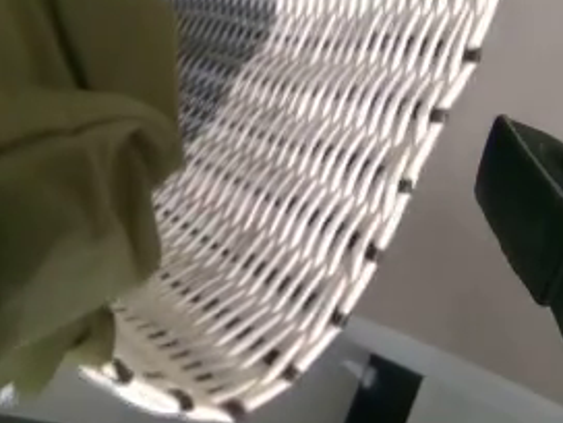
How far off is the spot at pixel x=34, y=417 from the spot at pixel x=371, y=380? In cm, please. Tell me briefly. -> I'd say 54.2 cm.
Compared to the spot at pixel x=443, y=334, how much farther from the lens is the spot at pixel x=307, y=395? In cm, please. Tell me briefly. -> By about 21.3 cm.
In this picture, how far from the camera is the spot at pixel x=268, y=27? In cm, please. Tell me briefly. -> It's about 38.5 cm away.
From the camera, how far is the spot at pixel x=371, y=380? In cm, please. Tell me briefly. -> The spot at pixel x=371, y=380 sits about 107.9 cm away.
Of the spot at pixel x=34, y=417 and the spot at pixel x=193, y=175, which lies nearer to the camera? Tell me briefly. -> That's the spot at pixel x=193, y=175.
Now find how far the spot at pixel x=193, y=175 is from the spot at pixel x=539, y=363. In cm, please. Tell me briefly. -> approx 55.7 cm
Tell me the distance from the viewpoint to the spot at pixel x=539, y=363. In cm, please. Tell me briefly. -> Roughly 78.8 cm.
